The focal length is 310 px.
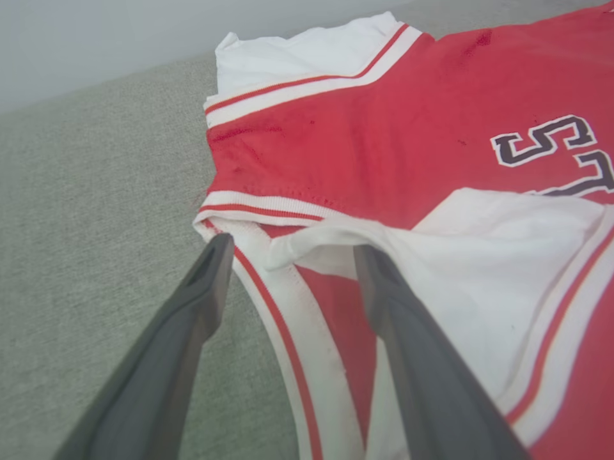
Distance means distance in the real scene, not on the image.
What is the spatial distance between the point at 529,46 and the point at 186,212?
278 mm

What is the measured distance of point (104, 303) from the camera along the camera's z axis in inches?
5.64

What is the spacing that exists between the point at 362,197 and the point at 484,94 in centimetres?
12.2

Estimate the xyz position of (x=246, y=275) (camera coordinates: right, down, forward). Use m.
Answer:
(-0.027, 0.021, 0.144)

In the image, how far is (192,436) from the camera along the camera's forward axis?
11.6cm

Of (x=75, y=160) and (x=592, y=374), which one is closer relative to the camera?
(x=592, y=374)

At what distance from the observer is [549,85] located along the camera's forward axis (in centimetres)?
20.6

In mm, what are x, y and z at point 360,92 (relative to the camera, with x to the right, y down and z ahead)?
(35, -90, 202)

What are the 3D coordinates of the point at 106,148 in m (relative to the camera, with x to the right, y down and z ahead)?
(-0.131, -0.054, 0.201)

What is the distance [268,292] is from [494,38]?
0.852 feet

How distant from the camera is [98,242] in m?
0.160

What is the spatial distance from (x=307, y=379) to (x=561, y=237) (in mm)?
123

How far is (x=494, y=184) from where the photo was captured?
0.164 metres

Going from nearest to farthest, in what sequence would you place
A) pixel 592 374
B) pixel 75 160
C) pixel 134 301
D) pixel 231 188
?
pixel 592 374
pixel 134 301
pixel 231 188
pixel 75 160

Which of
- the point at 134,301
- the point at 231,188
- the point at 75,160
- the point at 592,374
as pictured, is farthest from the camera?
the point at 75,160

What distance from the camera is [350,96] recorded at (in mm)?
199

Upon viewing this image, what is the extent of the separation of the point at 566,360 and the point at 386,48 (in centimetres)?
21.3

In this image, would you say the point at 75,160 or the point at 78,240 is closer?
the point at 78,240

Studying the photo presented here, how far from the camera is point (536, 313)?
4.90 inches

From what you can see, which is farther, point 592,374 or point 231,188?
point 231,188

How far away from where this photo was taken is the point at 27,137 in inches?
8.54

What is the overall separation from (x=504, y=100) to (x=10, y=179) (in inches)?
12.73

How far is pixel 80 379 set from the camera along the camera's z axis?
127 millimetres
